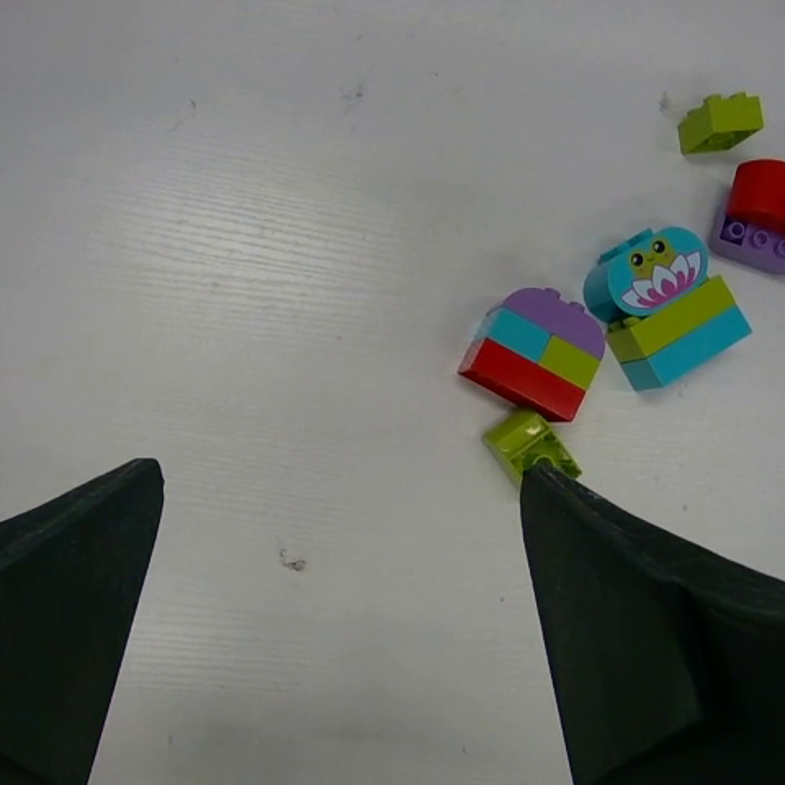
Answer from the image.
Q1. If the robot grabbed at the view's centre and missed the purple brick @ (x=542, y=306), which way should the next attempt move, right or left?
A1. right

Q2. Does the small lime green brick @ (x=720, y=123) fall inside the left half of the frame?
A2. no

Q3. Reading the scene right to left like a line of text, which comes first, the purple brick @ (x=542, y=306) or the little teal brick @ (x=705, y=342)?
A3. the little teal brick

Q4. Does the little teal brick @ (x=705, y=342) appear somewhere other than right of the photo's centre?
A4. no

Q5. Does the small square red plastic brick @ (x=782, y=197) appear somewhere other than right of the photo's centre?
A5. no

